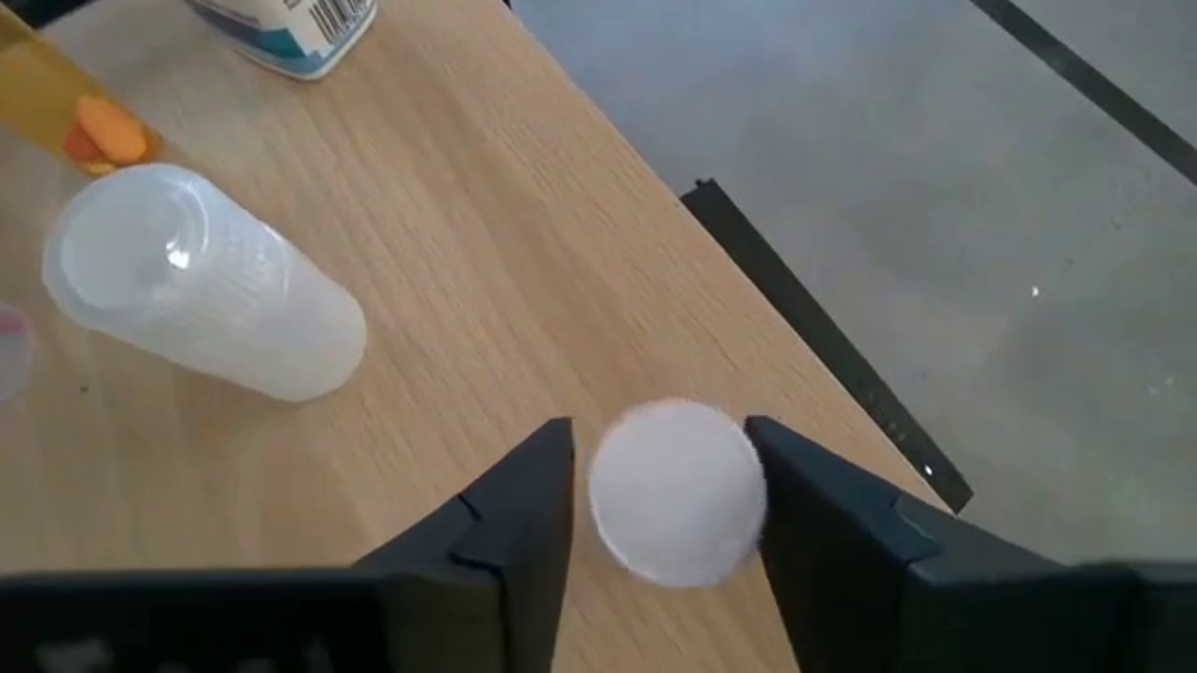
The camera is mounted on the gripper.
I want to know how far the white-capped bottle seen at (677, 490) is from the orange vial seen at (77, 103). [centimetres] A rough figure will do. around 18 centimetres
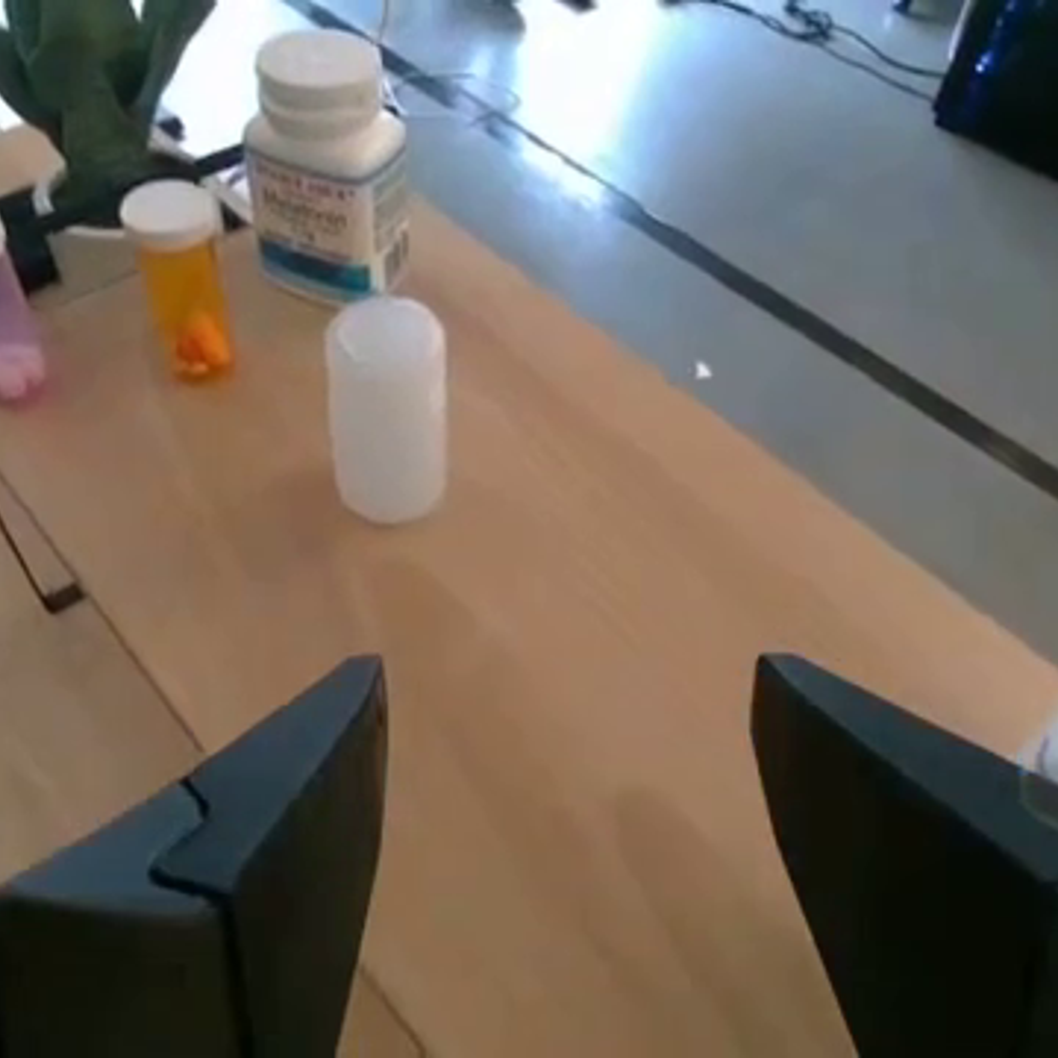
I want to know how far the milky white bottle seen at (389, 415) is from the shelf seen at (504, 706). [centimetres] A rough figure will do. around 8 centimetres
